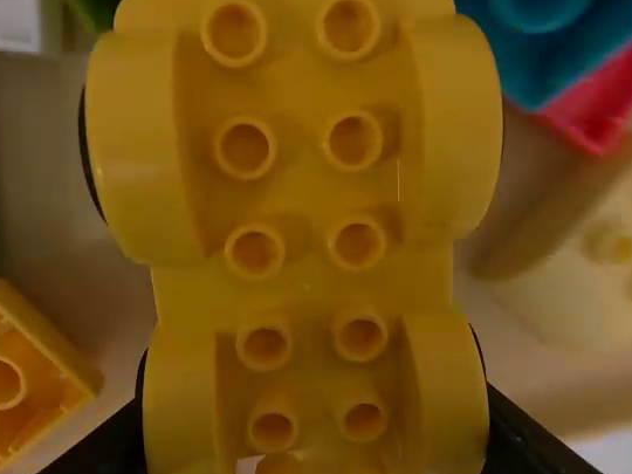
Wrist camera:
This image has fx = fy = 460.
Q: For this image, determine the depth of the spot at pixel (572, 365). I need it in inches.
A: Roughly 5.0in
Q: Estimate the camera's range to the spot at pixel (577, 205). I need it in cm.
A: Roughly 10.3cm
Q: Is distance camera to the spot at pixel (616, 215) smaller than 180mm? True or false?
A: True
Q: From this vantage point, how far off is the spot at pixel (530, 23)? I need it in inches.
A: Roughly 3.0in
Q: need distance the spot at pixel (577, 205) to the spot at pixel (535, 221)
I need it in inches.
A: Roughly 0.4in
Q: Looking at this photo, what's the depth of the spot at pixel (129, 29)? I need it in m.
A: Roughly 0.064m
